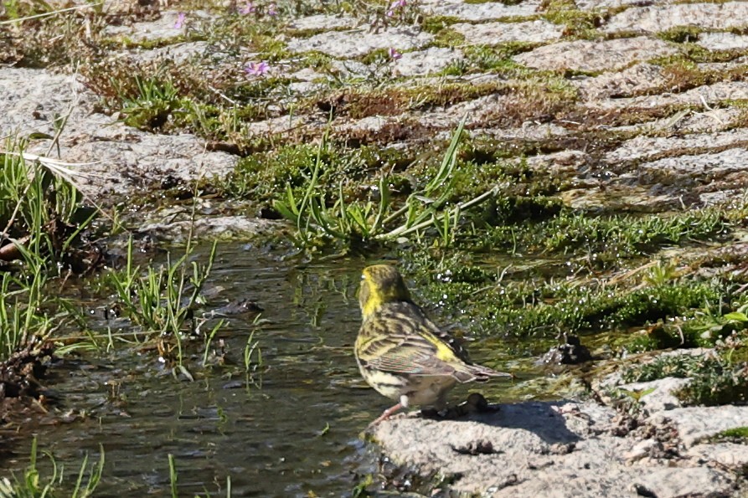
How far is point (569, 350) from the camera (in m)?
5.906
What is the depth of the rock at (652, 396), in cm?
517.6
